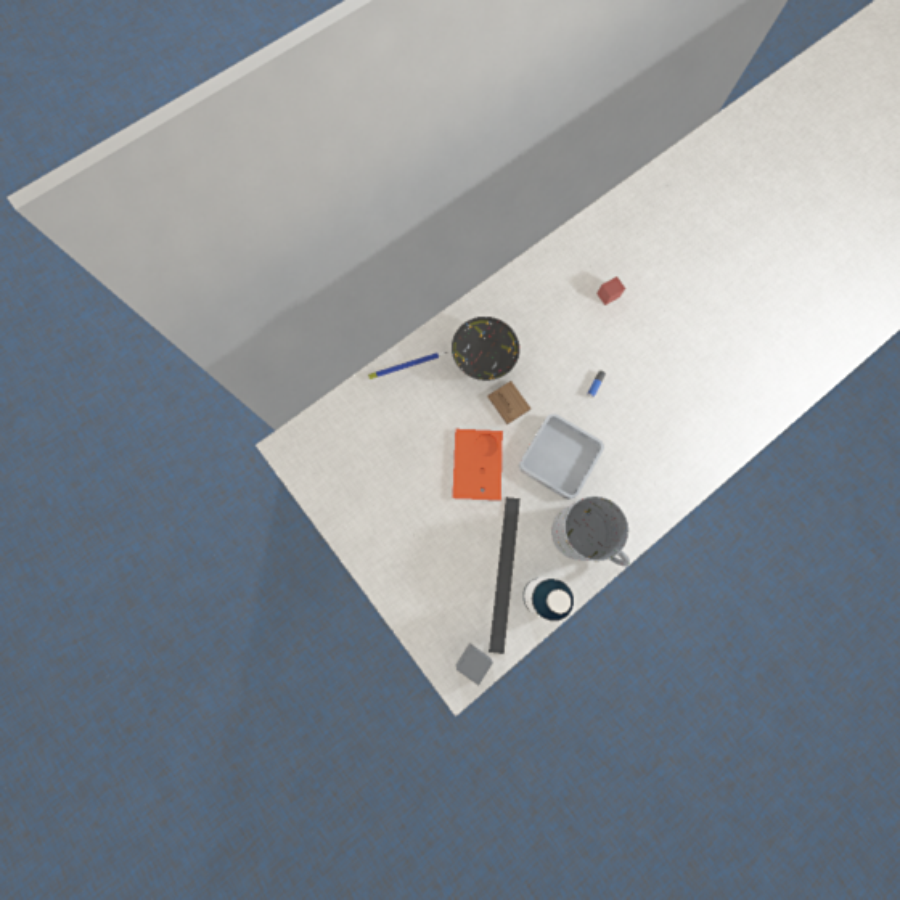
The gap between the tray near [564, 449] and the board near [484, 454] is 1 in.
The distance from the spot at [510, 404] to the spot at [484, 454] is 4 in.
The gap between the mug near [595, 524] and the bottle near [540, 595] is 2 in.
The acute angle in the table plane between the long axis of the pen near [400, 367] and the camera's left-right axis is 19 degrees.
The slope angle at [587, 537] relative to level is 0 degrees.
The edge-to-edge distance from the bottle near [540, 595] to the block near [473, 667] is 4 in.
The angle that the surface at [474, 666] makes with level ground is 0 degrees.
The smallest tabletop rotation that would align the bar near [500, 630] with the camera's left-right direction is 82 degrees.
